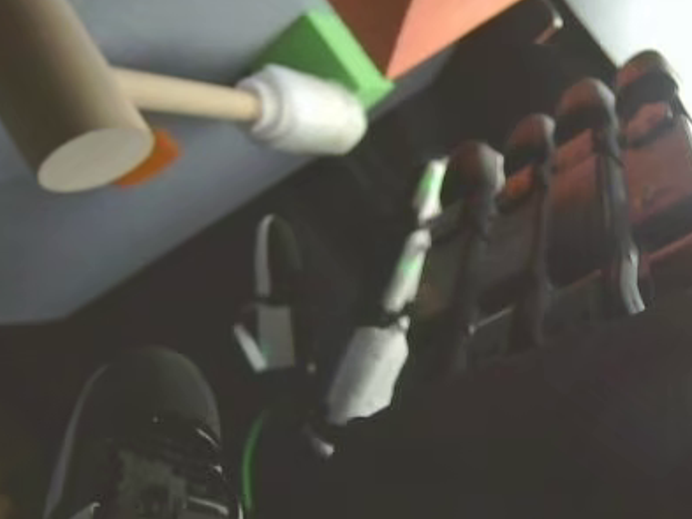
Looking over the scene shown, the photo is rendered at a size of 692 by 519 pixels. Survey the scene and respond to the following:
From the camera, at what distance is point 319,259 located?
882 millimetres

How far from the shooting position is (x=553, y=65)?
2.757ft

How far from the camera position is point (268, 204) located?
2.955 feet

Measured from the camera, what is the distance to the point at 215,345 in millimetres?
860

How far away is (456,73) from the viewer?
0.89 metres

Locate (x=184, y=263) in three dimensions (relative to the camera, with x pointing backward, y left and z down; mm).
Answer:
(-885, 222, 5)

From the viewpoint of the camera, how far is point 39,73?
8.47 inches

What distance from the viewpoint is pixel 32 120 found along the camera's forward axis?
0.697ft

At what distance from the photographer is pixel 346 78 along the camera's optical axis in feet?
1.37

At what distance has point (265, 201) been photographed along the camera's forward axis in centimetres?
90.3
